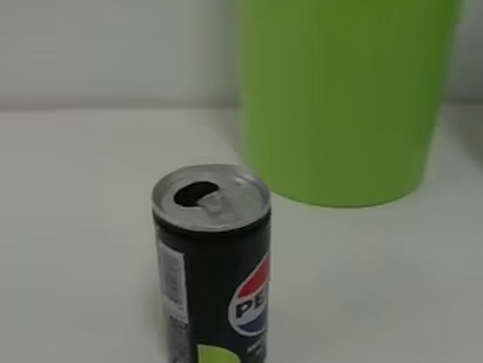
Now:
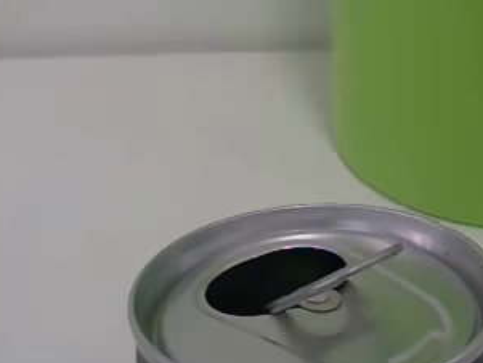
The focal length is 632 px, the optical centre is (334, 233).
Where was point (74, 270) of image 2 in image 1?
[92, 230]
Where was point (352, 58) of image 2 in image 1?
[253, 110]
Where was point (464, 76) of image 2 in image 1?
[312, 119]
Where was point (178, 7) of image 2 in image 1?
[137, 76]
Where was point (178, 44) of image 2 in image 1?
[136, 100]
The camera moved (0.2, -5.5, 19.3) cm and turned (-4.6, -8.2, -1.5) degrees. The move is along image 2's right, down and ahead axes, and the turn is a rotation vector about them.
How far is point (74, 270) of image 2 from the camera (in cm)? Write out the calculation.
Match in image 1: (92, 230)
Lens distortion: small
With the camera's turn undone = (92, 230) rotated by (4.6, 8.2, 1.5) degrees = (191, 175)
Parallax in x = 191 - 74 = 117 px
Pixels from centre = 191 - 334 = -143 px
Depth = (focal length * move right - pixels from centre * move ahead) / parallax = (632 * 0.2 - (-143) * 19.3) / 117 = (126.4 - (-2759.9)) / 117 = 2886.3 / 117 = 24.7 cm
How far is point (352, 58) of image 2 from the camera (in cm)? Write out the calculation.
Match in image 1: (253, 110)
Lens distortion: small
With the camera's turn undone = (253, 110) rotated by (4.6, 8.2, 1.5) degrees = (347, 57)
Parallax in x = 347 - 352 = -5 px, too small to triangulate
Depth by eye: about 25.9 cm
